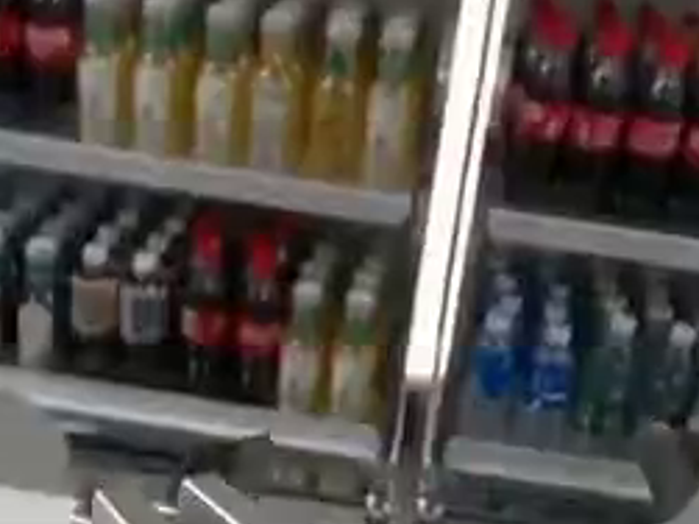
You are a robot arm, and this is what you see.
Estimate how far from the lens the spot at column 497, row 475 is. Round it. Reply in plain English.

The spot at column 497, row 475 sits about 4ft away.

the spot at column 6, row 216 further from lens than the spot at column 658, row 229

yes

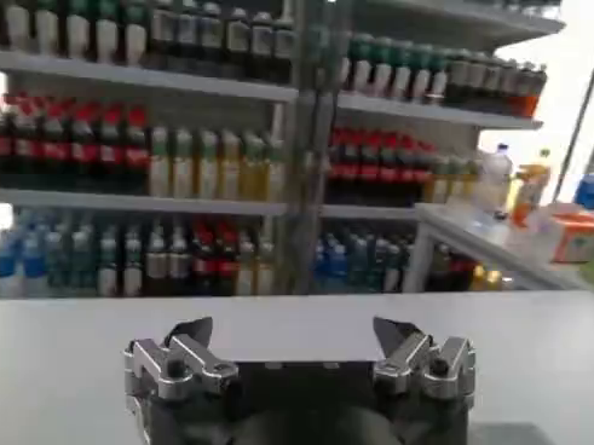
Estimate how far from the lens the spot at column 221, row 28 is. Round it. Reply in plain English.

The spot at column 221, row 28 sits about 4ft away.

the spot at column 450, row 138 further from lens than the spot at column 27, row 353

yes

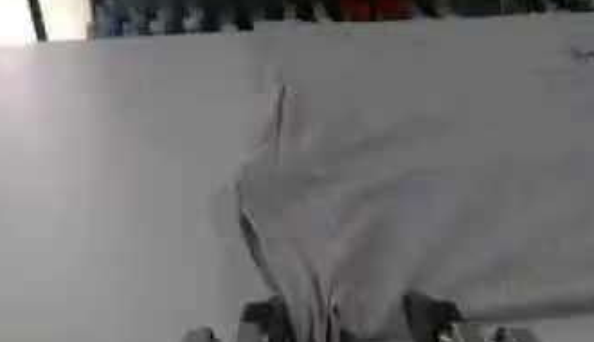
Estimate how far from the lens the spot at column 49, row 236 is. Round it. Reply in plain English.

The spot at column 49, row 236 sits about 1ft away.

the spot at column 521, row 155 further from lens than the spot at column 521, row 283

yes

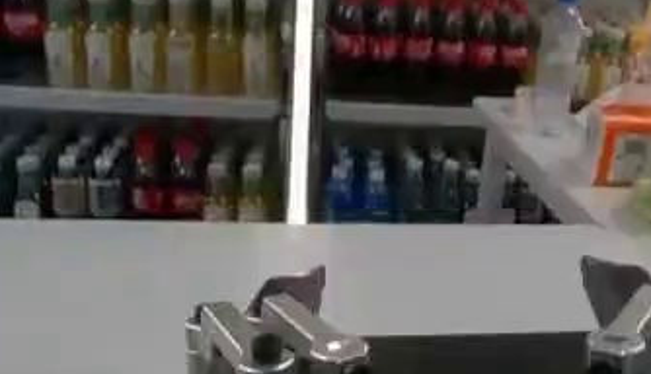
Estimate how far from the lens the spot at column 531, row 267 is. Round it. Reply in plain English.

The spot at column 531, row 267 sits about 2ft away.

the spot at column 34, row 310 further from lens than the spot at column 394, row 147

no

